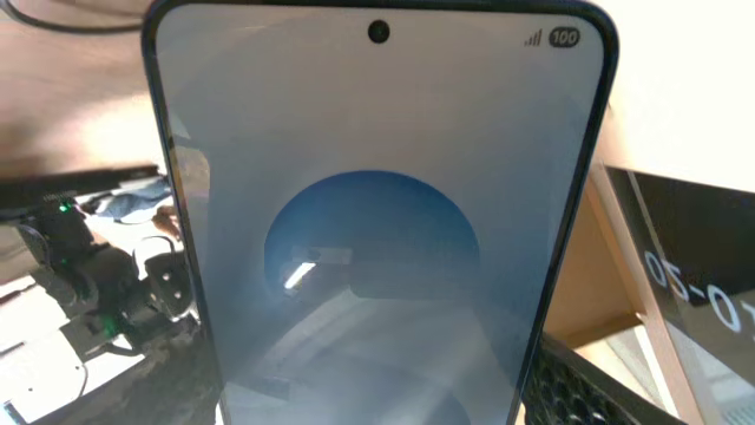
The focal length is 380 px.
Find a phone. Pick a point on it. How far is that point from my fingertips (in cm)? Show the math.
Where the fingertips would meet: pixel (374, 349), depth ≈ 9.5 cm
Phone: pixel (379, 124), depth ≈ 6.3 cm
Forward = object depth - fingertip depth = 6.3 - 9.5 = -3.2 cm
Right of the fingertips ≈ 0.1 cm
Down from the fingertips ≈ -4.8 cm
Total distance = √(forward² + right² + down²) = √((-3.2)² + 0.1² + (-4.8)²) = 5.8 cm
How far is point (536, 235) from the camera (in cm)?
7.1
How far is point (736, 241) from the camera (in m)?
0.59
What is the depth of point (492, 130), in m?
0.06
